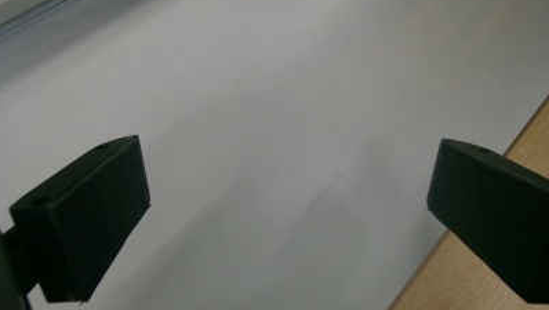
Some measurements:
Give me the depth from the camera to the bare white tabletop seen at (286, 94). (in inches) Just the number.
6.1
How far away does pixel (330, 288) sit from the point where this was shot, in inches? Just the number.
4.5
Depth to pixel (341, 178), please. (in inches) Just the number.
5.3
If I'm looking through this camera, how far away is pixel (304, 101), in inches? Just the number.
6.0
